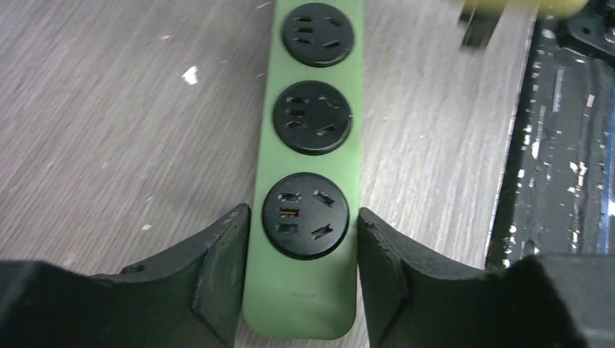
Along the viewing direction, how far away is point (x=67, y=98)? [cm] about 15.5cm
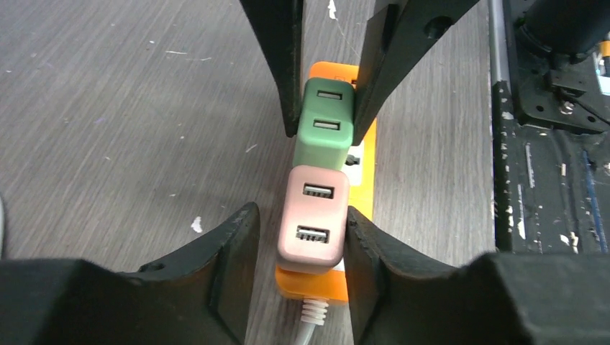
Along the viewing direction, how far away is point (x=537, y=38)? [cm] about 26.7cm
